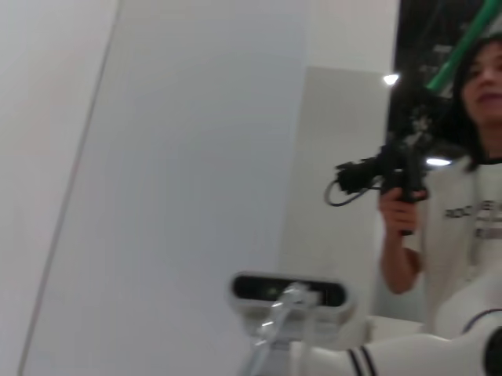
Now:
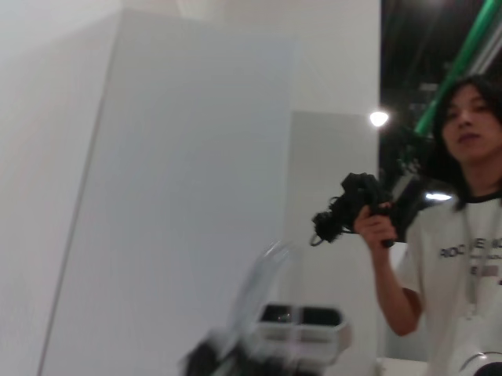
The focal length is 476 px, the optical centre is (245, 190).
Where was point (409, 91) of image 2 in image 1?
[422, 52]
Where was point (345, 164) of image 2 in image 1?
[353, 122]
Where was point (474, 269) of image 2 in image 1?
[479, 231]
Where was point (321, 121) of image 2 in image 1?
[331, 76]
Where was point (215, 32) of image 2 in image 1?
out of view
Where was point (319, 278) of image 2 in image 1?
[318, 234]
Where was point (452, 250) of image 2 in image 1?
[458, 211]
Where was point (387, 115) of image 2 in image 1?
[397, 76]
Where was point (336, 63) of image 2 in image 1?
[352, 14]
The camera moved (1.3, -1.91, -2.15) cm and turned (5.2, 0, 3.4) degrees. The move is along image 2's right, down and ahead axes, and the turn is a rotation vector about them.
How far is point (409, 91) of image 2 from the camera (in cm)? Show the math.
In image 1: (422, 52)
Lens distortion: small
With the camera's turn undone = (422, 52) rotated by (-5.2, 0, -3.4) degrees = (411, 88)
Shift in y = 88 - 91 = -3 px, too small to triangulate
Estimated depth ~ 505.8 cm
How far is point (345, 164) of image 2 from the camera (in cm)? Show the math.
In image 1: (353, 122)
Lens distortion: small
With the camera's turn undone = (353, 122) rotated by (-5.2, 0, -3.4) degrees = (349, 159)
Shift in y = 159 - 164 = -5 px, too small to triangulate
Estimated depth ~ 208.4 cm
